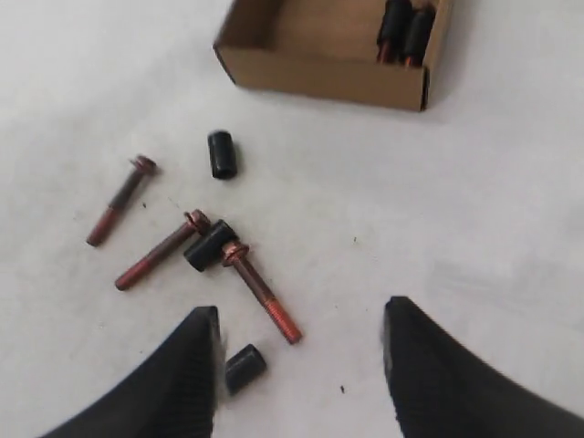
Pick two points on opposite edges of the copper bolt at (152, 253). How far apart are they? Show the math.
True span ≈ 7.5 cm
Edges: (116, 280), (205, 215)
Span in the image = sqrt((205 - 116)^2 + (280 - 215)^2) = 110 px
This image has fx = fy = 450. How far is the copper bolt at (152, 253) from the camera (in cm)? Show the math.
Distance from the camera = focal length * true span / span in the image = 450 * 7.5 / 110 = 30.7 cm
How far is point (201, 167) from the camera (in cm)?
33.3
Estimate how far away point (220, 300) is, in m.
0.29
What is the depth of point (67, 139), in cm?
37.3
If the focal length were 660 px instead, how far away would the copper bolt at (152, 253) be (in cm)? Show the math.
Distance from the camera = focal length * true span / span in the image = 660 * 7.5 / 110 = 45.0 cm
